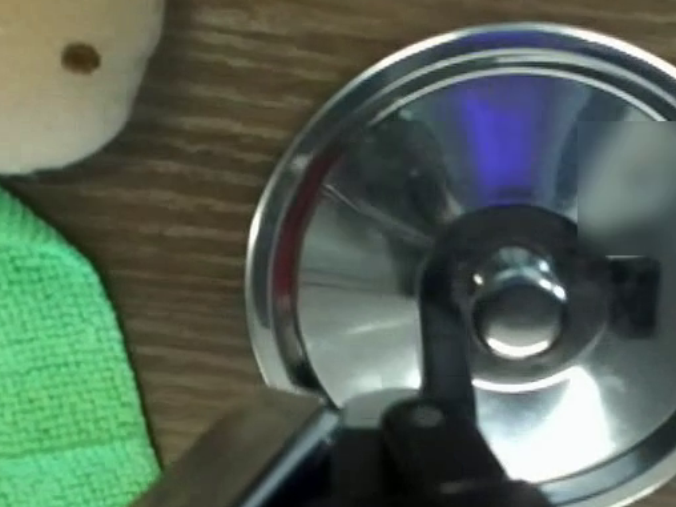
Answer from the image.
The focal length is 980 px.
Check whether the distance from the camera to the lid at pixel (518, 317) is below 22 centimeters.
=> Yes.
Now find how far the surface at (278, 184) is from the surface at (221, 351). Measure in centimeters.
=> 3.6 centimeters.
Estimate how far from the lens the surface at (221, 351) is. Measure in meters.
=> 0.191 meters.
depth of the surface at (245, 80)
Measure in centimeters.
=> 17.6 centimeters.
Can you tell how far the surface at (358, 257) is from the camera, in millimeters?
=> 181 millimeters.
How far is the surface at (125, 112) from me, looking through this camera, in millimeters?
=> 163 millimeters.
